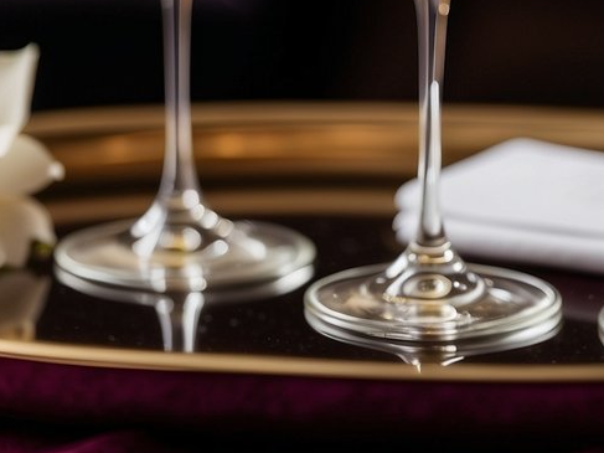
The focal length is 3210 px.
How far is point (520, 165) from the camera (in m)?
0.984
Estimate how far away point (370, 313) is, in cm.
86.9
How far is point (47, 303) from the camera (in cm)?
88.9
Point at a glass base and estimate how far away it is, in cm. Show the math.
Pixel: (184, 255)
Edges: (53, 255), (313, 255)
Size in the image = 313 - 53 = 260 px
True size ≈ 7.5 cm
Distance = focal length · true size / size in the image = 3210 · 7.5 / 260 = 92.6 cm
